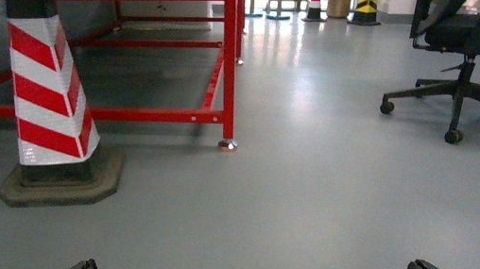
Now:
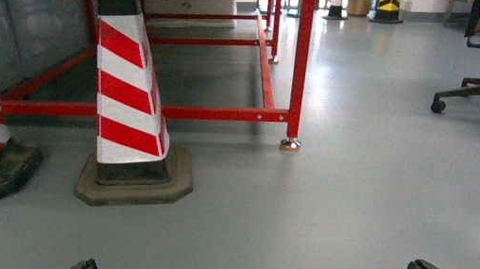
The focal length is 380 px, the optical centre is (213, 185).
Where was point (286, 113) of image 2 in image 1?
[220, 115]
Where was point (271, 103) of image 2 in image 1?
[209, 104]
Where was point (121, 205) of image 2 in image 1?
[41, 206]
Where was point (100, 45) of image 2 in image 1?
[12, 48]
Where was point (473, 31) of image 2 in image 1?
[417, 32]
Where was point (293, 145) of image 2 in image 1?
[230, 147]
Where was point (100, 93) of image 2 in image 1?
[16, 96]
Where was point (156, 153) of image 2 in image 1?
[77, 155]
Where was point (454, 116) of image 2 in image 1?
[403, 117]
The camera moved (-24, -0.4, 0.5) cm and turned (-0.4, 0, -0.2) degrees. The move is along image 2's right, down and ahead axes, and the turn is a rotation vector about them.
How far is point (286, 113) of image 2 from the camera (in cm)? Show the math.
Same point in image 1: (220, 115)
Lens distortion: small
Corrected for the turn = (220, 115) rotated by (0.4, 0, 0.2) degrees = (220, 112)
Disparity in x = 220 - 286 = -66 px
Pixels from centre = 220 - 213 = 7 px
Depth = (focal length · move right - pixels from centre · move ahead) / disparity = (380 · (-24) - 7 · 0.5) / (-66) = (-9120 - 3.5) / (-66) = -9123.5 / (-66) = 138.2 cm
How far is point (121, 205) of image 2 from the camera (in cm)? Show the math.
Same point in image 1: (41, 206)
Lens distortion: small
Corrected for the turn = (41, 206) rotated by (0.4, 0, 0.2) degrees = (41, 203)
Disparity in x = 41 - 121 = -80 px
Pixels from centre = 41 - 213 = -172 px
Depth = (focal length · move right - pixels from centre · move ahead) / disparity = (380 · (-24) - (-172) · 0.5) / (-80) = (-9120 - (-86)) / (-80) = -9034 / (-80) = 112.9 cm
